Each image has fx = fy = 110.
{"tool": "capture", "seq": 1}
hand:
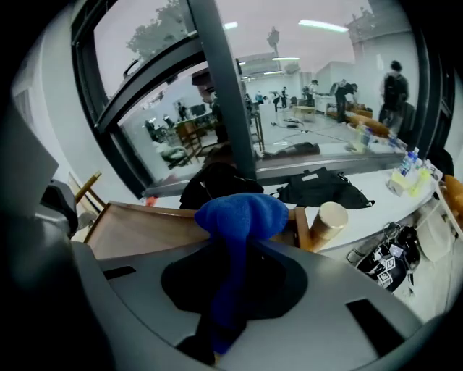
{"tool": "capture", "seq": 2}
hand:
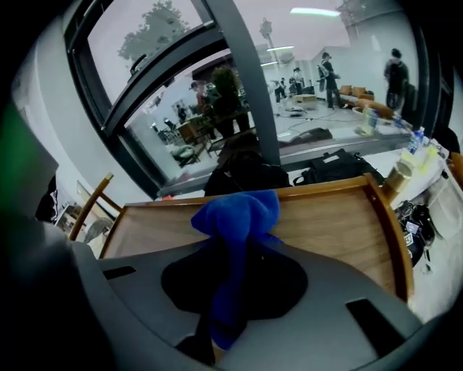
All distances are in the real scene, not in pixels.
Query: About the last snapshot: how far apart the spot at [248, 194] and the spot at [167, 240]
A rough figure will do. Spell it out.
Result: Fifteen centimetres.
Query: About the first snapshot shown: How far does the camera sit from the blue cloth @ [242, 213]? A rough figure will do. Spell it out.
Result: Ten centimetres.
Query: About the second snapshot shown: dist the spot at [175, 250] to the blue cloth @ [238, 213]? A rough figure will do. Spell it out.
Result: Six centimetres.
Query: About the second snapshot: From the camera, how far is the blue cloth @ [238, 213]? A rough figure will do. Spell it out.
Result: Ten centimetres.
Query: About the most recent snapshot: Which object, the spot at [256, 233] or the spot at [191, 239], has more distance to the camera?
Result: The spot at [191, 239].
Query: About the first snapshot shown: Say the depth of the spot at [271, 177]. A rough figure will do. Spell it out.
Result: Fifty-four centimetres.
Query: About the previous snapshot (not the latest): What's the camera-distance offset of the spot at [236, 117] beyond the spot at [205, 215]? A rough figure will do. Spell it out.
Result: Twenty-two centimetres.
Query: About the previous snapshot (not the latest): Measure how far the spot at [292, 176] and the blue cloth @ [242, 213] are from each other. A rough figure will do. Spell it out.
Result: Forty-nine centimetres.
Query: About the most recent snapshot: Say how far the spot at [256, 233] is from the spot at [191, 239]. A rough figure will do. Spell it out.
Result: Ten centimetres.
